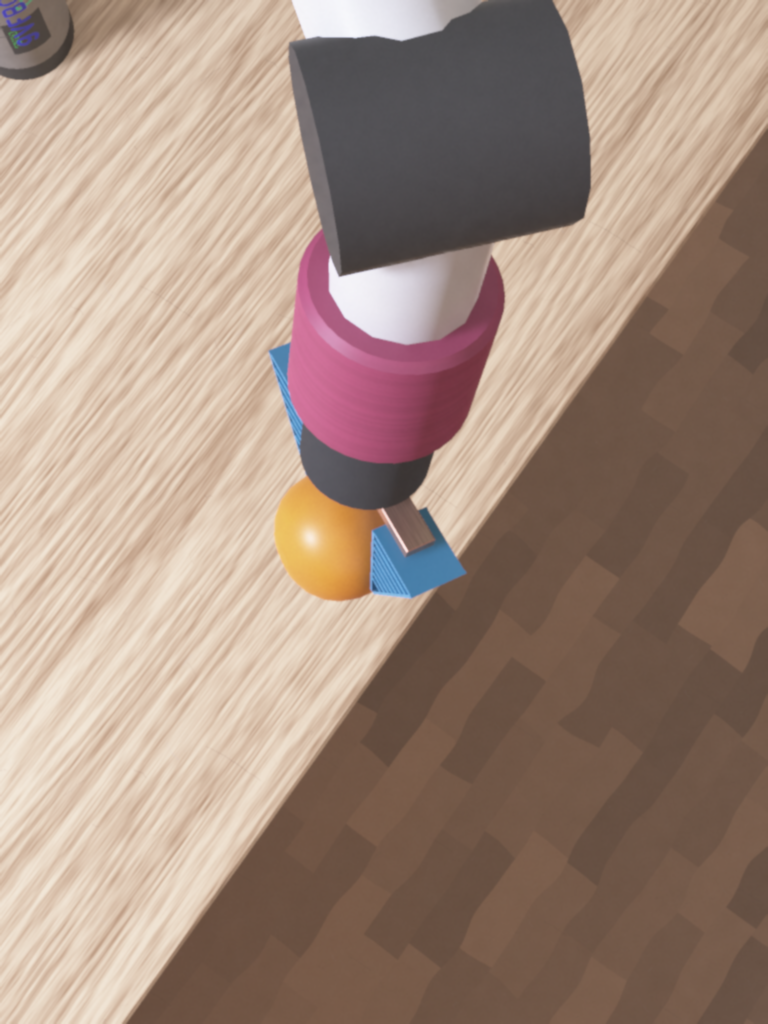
further back: the spot at pixel x=26, y=63 or the spot at pixel x=761, y=676	spot at pixel x=761, y=676
the spot at pixel x=562, y=188 camera depth (inches)	14
the spot at pixel x=284, y=316 depth estimate (inches)	30
greater camera distance (the spot at pixel x=191, y=230, the spot at pixel x=609, y=895)	spot at pixel x=609, y=895
